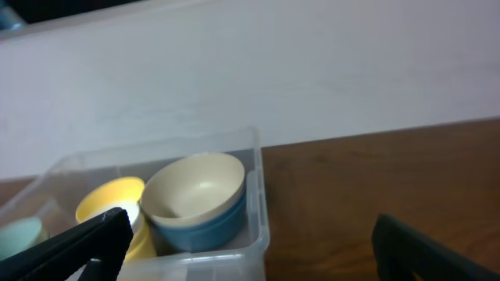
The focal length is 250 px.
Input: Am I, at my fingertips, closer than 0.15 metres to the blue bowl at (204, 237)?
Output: nope
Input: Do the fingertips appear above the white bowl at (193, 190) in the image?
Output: Nope.
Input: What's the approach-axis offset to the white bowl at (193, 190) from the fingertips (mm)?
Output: Along the tool axis, the white bowl at (193, 190) sits beyond the tool tip by 299 millimetres.
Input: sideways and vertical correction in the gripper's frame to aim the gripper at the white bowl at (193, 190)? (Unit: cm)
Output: The in-plane displacement from the gripper axis to the white bowl at (193, 190) amounts to 9.8 centimetres left and 19.7 centimetres down.
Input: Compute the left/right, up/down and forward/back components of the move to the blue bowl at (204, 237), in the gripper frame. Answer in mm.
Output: In the gripper's own frame, the offset from the fingertips to the blue bowl at (204, 237) is 61 millimetres left, 195 millimetres down and 187 millimetres forward.
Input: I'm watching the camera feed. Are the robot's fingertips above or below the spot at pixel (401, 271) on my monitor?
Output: In the photo, the robot's fingertips are above the spot at pixel (401, 271).
